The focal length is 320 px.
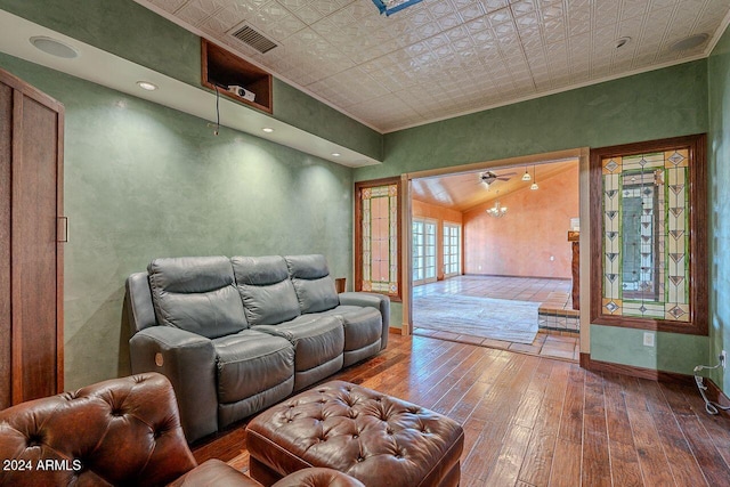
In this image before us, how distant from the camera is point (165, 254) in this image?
2.64 metres

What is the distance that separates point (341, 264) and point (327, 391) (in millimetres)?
2806

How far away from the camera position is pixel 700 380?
2.55 m

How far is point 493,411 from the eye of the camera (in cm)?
228

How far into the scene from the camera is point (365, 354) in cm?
313

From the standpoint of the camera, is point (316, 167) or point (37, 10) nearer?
point (37, 10)

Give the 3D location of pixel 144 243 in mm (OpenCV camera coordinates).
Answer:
(-1739, 0, 2506)

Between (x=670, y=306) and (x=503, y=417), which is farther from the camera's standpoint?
(x=670, y=306)

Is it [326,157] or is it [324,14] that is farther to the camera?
[326,157]

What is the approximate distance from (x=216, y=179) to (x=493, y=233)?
1137 centimetres

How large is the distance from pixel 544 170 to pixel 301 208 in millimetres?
8934

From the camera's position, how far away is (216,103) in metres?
2.58

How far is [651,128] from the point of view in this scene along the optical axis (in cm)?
280

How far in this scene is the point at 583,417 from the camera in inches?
85.8

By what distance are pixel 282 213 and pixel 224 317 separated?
1.47 m

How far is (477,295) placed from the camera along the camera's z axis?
7617mm

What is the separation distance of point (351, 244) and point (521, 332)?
2649 millimetres

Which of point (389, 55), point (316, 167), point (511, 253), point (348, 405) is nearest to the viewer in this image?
point (348, 405)

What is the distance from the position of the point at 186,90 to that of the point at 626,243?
156 inches

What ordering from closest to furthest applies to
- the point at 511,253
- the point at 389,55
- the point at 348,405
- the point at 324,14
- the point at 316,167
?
the point at 348,405
the point at 324,14
the point at 389,55
the point at 316,167
the point at 511,253

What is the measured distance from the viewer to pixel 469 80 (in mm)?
3072

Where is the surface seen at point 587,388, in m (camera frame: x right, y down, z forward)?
(1.85, 1.20, 2.64)

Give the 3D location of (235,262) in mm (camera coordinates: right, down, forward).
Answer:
(-1178, 177, 2895)
